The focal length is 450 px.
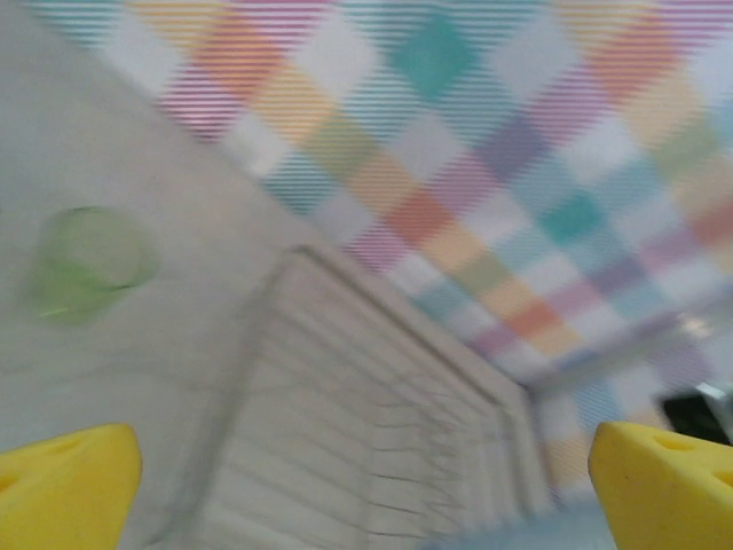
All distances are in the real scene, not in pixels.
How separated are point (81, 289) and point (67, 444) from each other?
0.291 meters

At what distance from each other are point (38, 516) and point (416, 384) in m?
0.646

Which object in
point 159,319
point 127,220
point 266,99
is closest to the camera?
point 159,319

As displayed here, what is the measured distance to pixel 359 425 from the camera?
550mm

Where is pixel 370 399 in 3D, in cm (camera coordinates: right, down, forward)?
(1.4, 16.1, 58.9)

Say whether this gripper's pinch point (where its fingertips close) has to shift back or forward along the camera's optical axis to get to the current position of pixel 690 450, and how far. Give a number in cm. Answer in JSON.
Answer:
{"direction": "back", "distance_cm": 1.7}

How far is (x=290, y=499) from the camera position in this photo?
0.428 m

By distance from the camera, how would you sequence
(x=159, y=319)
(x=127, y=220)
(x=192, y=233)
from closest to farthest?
1. (x=159, y=319)
2. (x=127, y=220)
3. (x=192, y=233)

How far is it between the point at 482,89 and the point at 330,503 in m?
0.532

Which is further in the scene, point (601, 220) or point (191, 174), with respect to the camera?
point (601, 220)

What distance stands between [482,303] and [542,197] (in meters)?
0.244

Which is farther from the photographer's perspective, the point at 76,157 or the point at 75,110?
the point at 75,110

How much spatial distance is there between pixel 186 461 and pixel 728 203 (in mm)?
849

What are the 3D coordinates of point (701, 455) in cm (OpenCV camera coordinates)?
(5.6, 3.0, 7.4)

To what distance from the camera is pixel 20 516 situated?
0.204ft

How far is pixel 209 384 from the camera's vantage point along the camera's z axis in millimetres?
428

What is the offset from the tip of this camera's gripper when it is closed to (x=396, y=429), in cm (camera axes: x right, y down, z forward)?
(4.8, 16.8, 50.5)

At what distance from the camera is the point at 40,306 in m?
0.354

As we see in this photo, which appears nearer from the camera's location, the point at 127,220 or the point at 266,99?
the point at 127,220

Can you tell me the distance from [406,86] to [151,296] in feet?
1.330

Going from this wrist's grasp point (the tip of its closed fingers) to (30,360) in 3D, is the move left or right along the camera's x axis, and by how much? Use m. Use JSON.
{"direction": "left", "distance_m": 0.245}

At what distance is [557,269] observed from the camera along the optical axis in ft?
2.654

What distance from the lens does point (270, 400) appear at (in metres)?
0.471

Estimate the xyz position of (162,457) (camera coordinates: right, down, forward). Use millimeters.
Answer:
(-161, 147, 362)

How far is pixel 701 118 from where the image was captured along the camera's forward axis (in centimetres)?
61.4

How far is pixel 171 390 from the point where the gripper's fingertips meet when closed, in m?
0.354

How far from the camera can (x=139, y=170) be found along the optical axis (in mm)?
501
